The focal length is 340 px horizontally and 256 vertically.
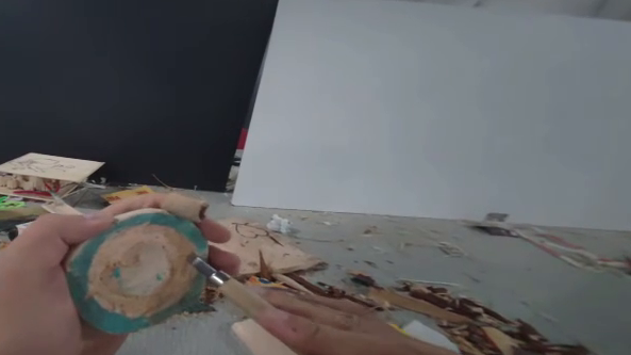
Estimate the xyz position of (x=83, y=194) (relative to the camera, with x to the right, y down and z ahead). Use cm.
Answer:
(-52.1, 5.1, 68.4)

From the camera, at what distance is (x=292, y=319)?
0.140 metres

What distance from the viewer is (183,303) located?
0.149 metres

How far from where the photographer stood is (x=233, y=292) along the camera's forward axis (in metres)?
0.150

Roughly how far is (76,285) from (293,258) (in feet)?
1.695

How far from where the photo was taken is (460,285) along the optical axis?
2.343ft

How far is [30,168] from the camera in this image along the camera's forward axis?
580mm

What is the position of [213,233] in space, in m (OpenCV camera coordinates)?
(-0.045, 0.037, 0.163)

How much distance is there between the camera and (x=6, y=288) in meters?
0.082

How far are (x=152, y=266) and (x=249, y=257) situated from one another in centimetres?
44.4

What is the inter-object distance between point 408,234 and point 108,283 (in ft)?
2.802

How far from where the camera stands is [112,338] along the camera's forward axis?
0.132 m

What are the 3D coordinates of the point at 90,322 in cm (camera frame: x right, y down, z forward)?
(-8.4, 8.1, 11.3)

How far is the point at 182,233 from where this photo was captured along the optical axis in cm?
15.3

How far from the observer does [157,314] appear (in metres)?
0.138
